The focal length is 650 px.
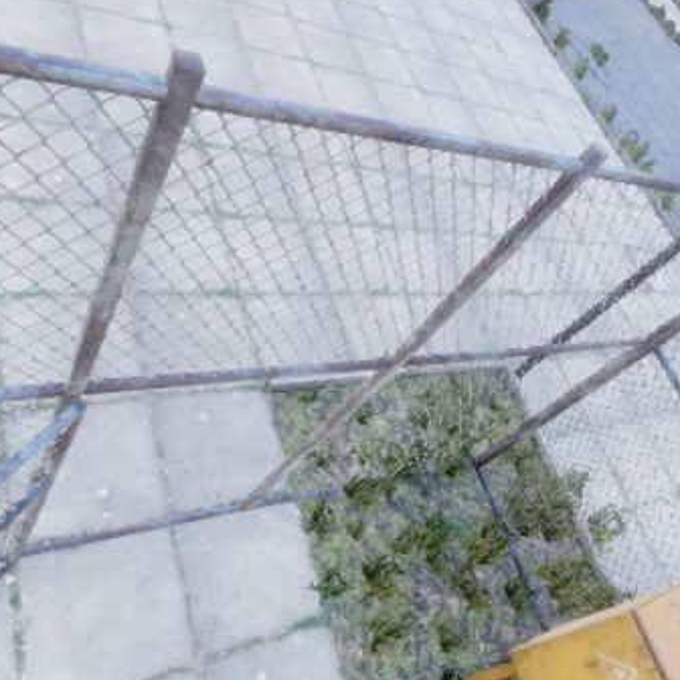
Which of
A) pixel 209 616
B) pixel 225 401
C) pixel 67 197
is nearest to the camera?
pixel 209 616

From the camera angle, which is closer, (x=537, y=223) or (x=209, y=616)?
(x=537, y=223)

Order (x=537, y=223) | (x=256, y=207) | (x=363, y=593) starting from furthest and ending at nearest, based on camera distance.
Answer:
(x=256, y=207) > (x=363, y=593) > (x=537, y=223)

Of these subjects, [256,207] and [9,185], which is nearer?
[9,185]

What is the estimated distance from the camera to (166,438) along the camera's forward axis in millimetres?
5412

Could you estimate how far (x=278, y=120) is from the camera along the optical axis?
67.7 inches

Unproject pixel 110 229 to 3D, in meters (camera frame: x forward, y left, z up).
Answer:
(6.22, 2.05, 1.04)

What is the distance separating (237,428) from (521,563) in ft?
9.65

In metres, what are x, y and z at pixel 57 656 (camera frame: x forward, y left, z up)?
(4.41, 1.69, -1.92)

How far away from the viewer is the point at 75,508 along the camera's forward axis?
4.88m

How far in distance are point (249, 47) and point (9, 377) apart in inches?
222

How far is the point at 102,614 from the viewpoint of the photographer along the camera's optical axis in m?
4.62

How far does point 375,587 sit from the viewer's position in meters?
5.40

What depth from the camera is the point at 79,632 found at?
178 inches

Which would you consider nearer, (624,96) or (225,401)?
(225,401)

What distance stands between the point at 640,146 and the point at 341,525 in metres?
10.7

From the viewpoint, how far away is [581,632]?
4.19m

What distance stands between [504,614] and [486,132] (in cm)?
759

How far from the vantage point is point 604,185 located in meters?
11.4

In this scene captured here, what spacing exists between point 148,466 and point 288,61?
20.1 feet

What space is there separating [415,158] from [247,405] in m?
4.89

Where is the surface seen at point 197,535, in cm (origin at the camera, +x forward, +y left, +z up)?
(512, 101, -143)

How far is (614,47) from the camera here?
16.3 metres
